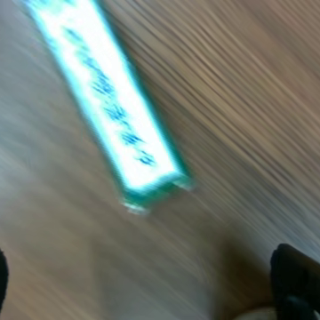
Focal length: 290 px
| forward gap from the jaw tips along the approach axis to the green-white packet at column 113, row 106 | 50 mm |
| the green-white packet at column 113, row 106 vert. offset from the gripper axis, wrist cam | up 39 mm |
| the green-white packet at column 113, row 106 lateral side relative to the gripper | left |
